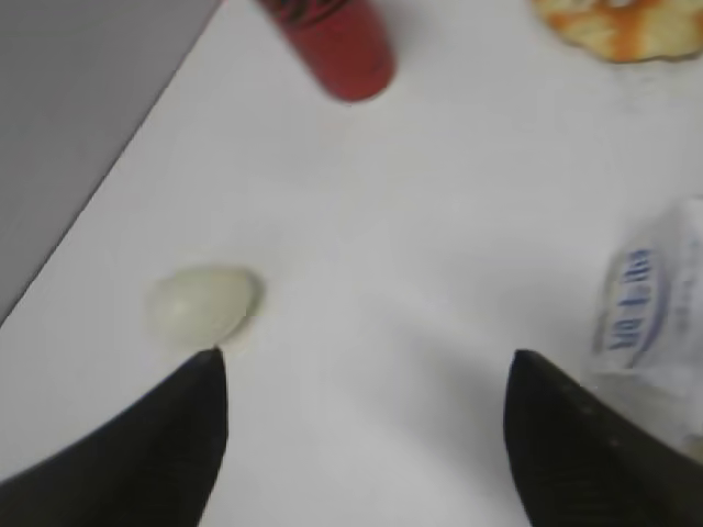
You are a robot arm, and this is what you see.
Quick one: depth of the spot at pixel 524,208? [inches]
approximately 11.1 in
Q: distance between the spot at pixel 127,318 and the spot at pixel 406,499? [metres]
approximately 0.197 m
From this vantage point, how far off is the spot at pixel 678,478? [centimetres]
approximately 7.1 cm
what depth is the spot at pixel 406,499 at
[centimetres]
approximately 24.8 cm
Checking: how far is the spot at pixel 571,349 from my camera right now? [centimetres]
approximately 25.8 cm
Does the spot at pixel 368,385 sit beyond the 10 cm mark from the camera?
yes
